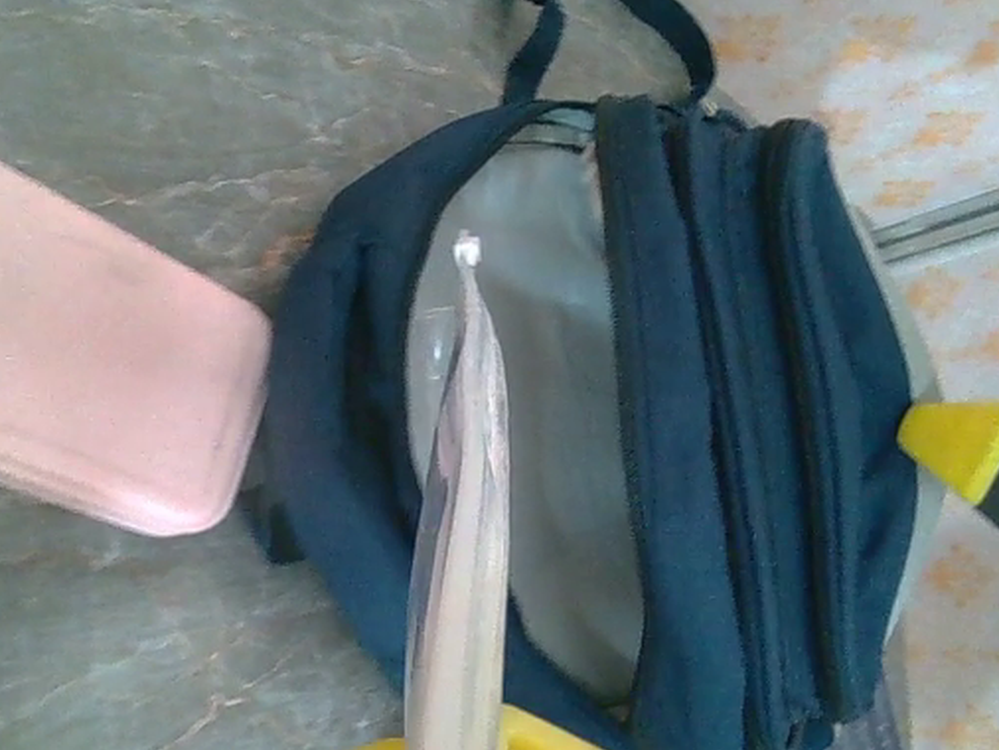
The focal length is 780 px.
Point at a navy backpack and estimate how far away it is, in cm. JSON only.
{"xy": [709, 352], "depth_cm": 24.3}
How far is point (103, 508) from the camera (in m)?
0.247
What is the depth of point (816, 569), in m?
0.249
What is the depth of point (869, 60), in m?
0.579
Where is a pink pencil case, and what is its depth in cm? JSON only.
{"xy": [2, 338], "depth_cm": 22.9}
